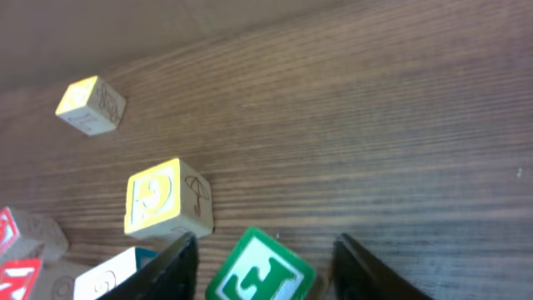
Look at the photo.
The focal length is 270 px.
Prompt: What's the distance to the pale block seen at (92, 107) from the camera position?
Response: That's 19.3 cm.

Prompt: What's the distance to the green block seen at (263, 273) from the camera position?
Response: That's 9.0 cm.

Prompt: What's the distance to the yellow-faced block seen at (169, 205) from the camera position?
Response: That's 11.8 cm.

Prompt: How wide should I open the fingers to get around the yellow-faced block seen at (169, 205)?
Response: I'd estimate 4.1 cm.

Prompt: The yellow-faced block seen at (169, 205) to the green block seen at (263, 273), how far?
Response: Around 5.3 cm.

